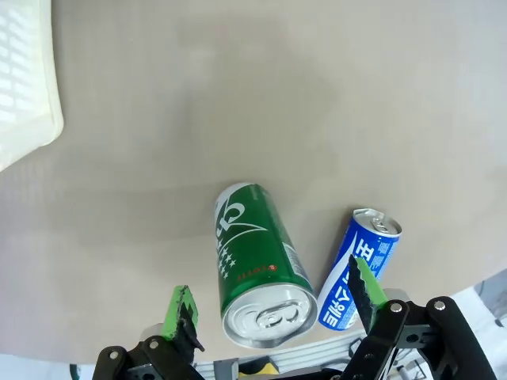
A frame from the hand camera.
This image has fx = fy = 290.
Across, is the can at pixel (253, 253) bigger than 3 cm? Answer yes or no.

Yes

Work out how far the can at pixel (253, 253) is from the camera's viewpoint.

0.153 m

